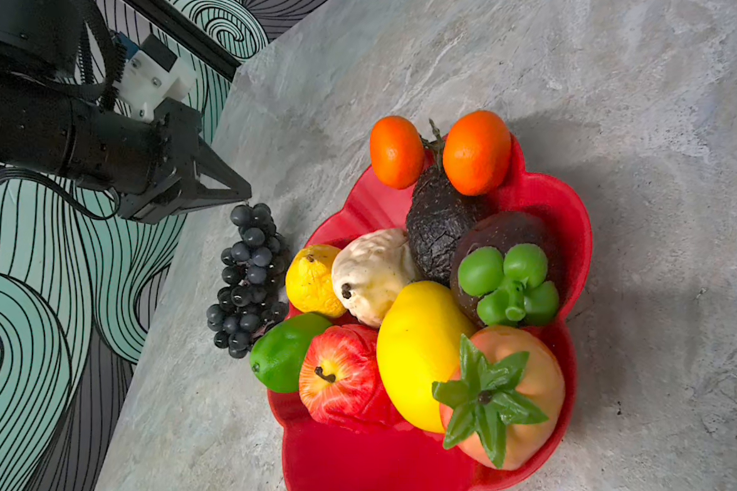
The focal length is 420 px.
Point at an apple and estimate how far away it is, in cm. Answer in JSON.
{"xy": [341, 389], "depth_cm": 26.1}
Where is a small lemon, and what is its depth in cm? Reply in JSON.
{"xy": [308, 277], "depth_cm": 31.4}
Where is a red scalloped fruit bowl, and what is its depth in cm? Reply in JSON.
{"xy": [383, 478], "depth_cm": 27.1}
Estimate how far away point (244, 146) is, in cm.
65.1
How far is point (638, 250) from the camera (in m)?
0.24
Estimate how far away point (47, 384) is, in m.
0.61
